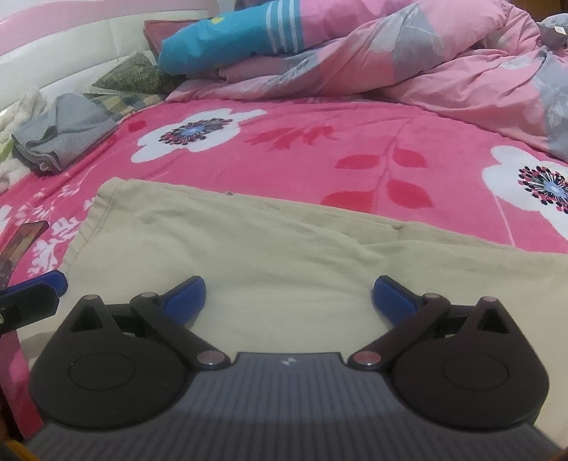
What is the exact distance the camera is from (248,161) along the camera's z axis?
32.6cm

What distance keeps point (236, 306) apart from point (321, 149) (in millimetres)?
253

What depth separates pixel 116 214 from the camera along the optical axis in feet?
0.621

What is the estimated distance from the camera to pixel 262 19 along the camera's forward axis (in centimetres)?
46.8

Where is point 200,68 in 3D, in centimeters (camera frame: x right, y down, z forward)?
(-23.8, -40.4, 60.9)

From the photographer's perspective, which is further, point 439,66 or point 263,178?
point 439,66

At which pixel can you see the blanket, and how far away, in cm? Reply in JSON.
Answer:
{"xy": [319, 141], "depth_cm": 35.4}

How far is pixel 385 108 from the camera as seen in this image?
0.457 meters

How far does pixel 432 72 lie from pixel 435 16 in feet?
0.479

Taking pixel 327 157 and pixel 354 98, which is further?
pixel 354 98

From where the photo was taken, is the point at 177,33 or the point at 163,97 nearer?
the point at 177,33

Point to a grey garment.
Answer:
(60, 134)

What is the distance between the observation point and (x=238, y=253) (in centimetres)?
15.9

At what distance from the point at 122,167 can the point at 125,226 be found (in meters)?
0.241

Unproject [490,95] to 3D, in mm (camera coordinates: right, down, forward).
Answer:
(376, -229, 348)

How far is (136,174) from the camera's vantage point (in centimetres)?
32.6

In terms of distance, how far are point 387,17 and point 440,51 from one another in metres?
0.135

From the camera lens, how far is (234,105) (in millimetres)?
559

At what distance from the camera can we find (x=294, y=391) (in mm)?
48
